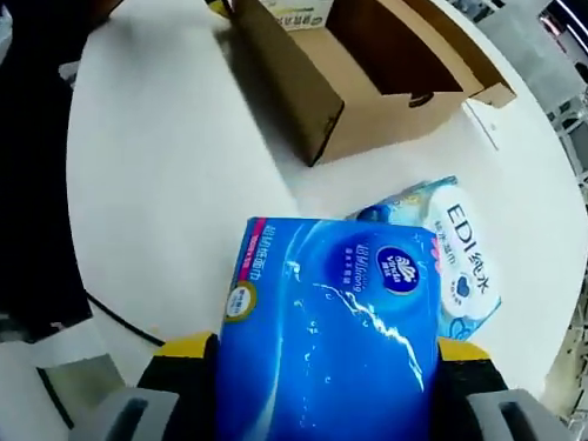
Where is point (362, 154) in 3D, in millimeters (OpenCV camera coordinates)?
(69, -67, 238)

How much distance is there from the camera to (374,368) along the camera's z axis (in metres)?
0.067

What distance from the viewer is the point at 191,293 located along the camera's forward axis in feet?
0.592

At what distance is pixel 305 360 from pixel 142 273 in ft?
0.557

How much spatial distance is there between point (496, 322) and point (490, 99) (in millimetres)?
276

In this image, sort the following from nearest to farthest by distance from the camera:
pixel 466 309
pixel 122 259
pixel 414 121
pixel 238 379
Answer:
pixel 238 379 → pixel 466 309 → pixel 122 259 → pixel 414 121

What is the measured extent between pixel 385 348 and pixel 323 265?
0.036 metres

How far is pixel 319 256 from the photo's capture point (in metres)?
0.082

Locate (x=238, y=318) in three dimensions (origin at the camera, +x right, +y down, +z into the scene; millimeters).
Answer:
(-19, 33, 78)

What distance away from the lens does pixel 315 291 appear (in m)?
0.076

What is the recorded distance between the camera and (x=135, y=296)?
17.1cm

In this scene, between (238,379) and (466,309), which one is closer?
(238,379)

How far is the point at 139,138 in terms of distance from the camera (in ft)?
0.678

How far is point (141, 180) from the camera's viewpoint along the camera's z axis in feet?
0.646

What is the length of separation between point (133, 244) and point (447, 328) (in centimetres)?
26.4

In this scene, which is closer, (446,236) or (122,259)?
(446,236)

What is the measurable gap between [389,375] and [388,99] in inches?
6.39

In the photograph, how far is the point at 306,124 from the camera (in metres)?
0.197

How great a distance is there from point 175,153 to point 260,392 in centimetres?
21.1

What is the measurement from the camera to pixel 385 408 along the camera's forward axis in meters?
0.059

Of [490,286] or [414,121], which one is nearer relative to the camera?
[490,286]

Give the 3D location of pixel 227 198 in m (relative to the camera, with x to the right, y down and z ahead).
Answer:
(-0.057, -0.019, 0.205)

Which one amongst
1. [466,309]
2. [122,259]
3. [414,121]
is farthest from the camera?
[414,121]
